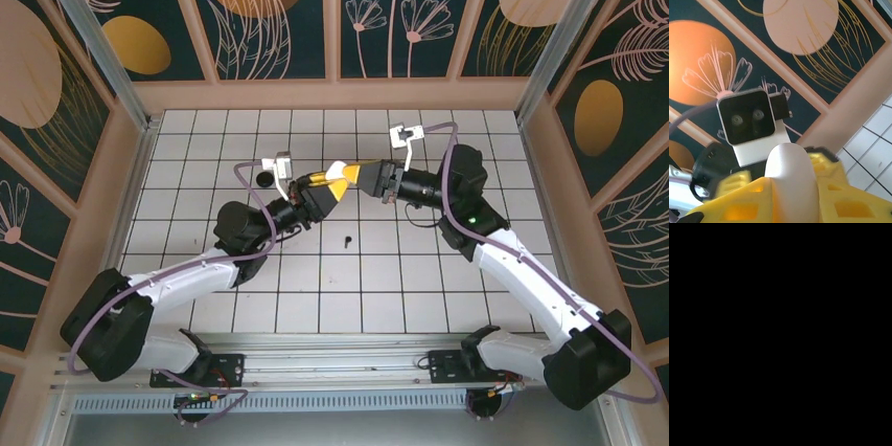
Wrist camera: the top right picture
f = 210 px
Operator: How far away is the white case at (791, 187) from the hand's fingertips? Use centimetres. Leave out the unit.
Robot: 1.0
